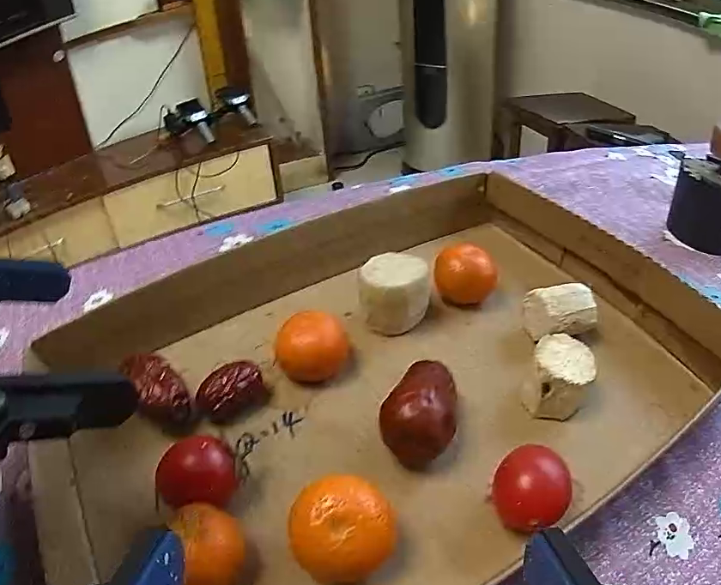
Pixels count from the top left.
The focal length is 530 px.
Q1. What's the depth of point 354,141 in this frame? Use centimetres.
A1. Around 227.0cm.

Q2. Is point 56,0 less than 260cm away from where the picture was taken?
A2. Yes

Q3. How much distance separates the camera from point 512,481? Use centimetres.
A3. Approximately 17.0cm.

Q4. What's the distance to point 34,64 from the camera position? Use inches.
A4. It's 61.9in away.

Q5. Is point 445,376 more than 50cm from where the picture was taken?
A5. No

